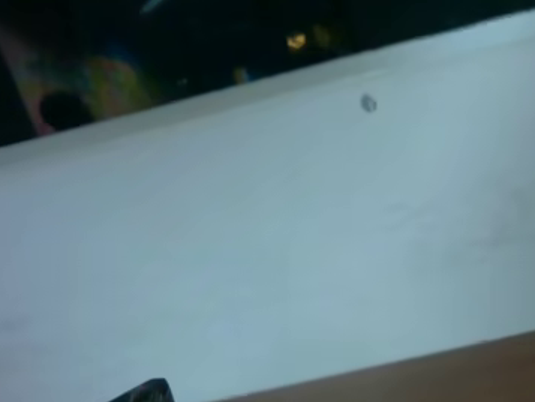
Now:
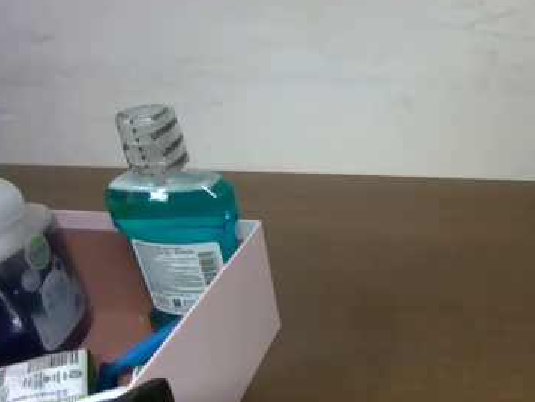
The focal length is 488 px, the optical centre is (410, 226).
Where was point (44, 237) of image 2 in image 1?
out of view
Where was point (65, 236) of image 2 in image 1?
out of view
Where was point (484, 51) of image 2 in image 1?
[422, 240]
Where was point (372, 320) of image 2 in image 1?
out of view
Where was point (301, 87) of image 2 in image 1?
[268, 307]
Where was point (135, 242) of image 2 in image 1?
out of view
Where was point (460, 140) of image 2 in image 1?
[423, 317]
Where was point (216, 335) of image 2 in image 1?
out of view
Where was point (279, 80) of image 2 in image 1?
[246, 305]
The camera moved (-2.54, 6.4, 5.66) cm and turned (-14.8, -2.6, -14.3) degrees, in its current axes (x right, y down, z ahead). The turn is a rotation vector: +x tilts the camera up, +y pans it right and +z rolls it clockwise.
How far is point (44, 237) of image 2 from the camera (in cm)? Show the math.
In image 1: out of view, so can't triangulate
Estimated depth ≈ 32.0 cm
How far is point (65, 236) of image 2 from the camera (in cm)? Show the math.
In image 1: out of view, so can't triangulate
Estimated depth ≈ 34.4 cm
